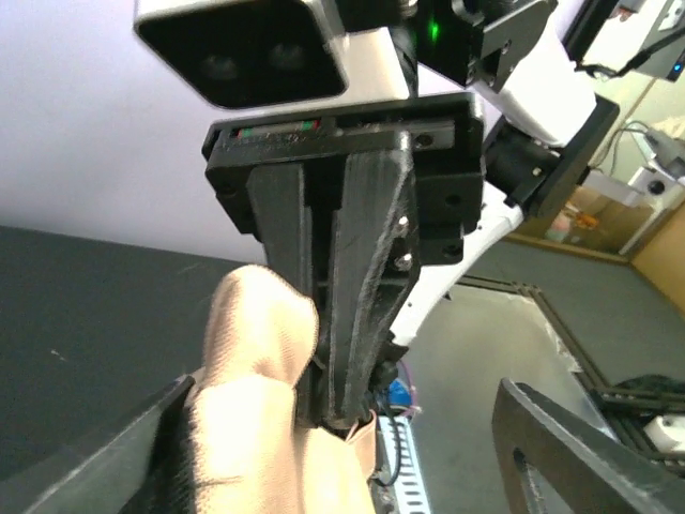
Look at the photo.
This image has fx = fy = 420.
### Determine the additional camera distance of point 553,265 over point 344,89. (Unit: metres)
Approximately 3.09m

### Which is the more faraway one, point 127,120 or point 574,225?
Point 574,225

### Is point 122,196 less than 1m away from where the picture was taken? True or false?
True

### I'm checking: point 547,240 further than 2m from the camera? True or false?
True

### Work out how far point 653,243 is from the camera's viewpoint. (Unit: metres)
Approximately 3.42m

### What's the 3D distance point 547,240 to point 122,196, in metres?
Approximately 3.45m

